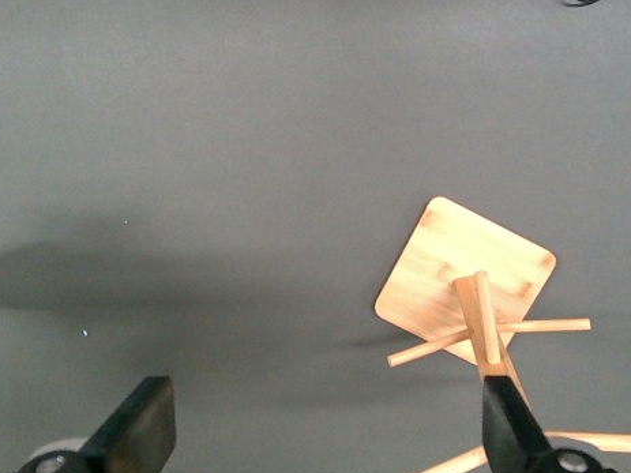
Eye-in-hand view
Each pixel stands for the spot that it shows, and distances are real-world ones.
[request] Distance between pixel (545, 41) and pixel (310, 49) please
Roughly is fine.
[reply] 259 millimeters.
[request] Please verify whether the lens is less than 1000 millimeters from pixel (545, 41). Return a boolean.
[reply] True
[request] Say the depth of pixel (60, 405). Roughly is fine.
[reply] 737 millimeters.
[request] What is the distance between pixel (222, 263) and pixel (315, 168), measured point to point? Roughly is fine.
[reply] 165 millimeters.
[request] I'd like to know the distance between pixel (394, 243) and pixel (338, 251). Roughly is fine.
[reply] 67 millimeters.
